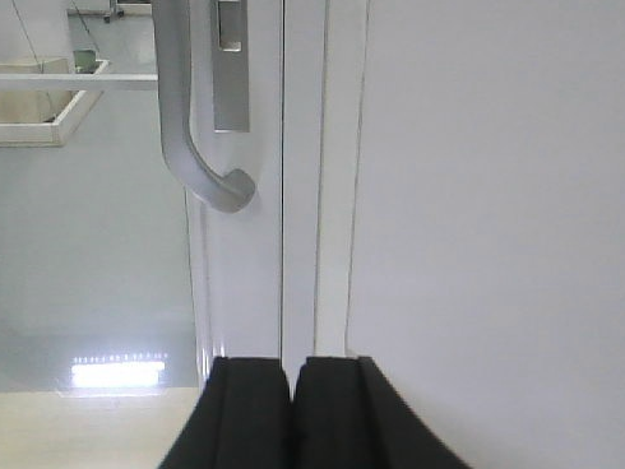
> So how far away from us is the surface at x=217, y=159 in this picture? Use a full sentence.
In this image, the depth of the surface at x=217, y=159 is roughly 495 millimetres.
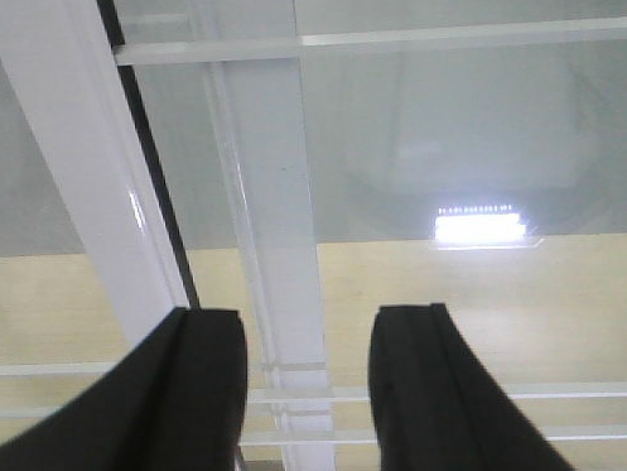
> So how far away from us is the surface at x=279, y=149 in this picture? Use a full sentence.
In this image, the depth of the surface at x=279, y=149 is roughly 474 millimetres.
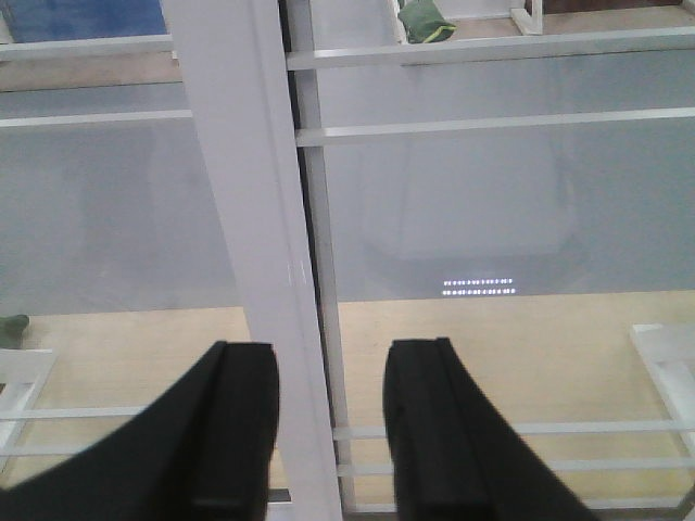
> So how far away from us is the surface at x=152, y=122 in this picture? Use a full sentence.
In this image, the depth of the surface at x=152, y=122 is roughly 455 millimetres.
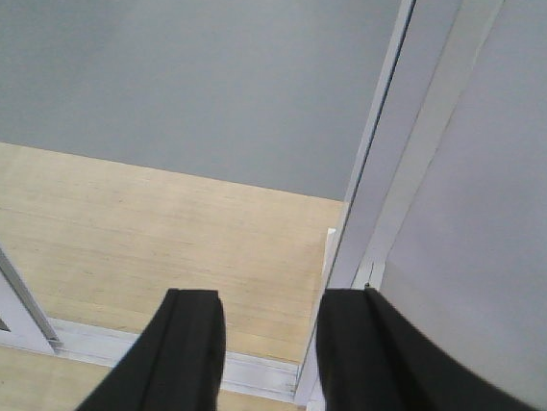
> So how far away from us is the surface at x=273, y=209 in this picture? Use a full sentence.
In this image, the depth of the surface at x=273, y=209 is roughly 1385 millimetres.
